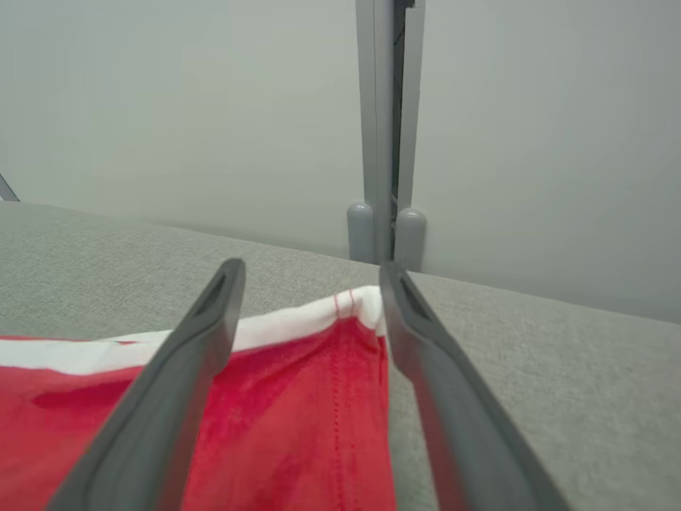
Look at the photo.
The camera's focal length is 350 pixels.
Tell me if point [219, 152] is beyond 21 cm from the camera. (Y/N)

Y.

Which one is farther, camera-wise: point [144, 89] or point [545, 100]?

Point [144, 89].

Is the camera closer to point [440, 37] than to point [550, 200]? (Y/N)

Y.

From where the camera stands, is point [439, 211] or point [398, 40] closer?

Point [398, 40].

Roughly how far is point [440, 37] from point [398, 40] in the actual scene? Report lengths in cm.

4.1 cm.

